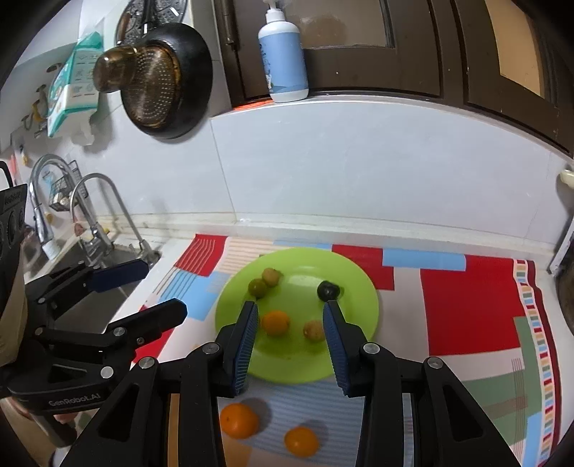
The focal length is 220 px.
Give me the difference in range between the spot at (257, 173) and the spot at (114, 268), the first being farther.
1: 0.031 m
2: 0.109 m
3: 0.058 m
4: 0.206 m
4

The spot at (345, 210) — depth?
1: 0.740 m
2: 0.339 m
2

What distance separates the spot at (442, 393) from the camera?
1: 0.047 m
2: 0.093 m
1

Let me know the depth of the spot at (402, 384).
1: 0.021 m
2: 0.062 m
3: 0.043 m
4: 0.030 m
2

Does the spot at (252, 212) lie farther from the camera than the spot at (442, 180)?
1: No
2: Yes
2

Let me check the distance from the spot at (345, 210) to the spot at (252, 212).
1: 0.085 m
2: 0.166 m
2

